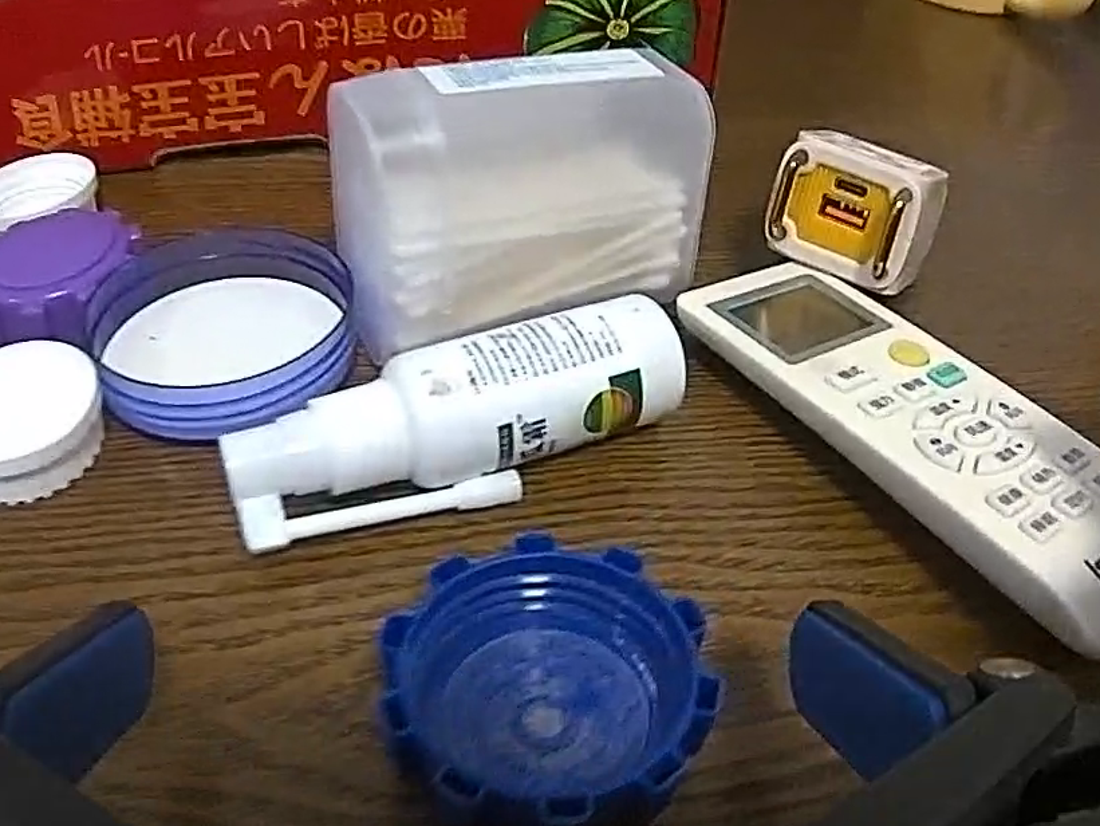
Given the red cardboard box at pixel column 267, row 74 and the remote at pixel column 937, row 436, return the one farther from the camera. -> red cardboard box
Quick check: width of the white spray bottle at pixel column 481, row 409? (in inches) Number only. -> 1.3
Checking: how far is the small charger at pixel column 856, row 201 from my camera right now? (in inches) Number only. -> 9.6
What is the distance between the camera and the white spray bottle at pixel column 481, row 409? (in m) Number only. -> 0.196
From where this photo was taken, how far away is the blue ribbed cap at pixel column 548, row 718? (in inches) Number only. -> 6.1
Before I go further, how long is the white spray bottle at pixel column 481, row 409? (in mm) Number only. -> 97
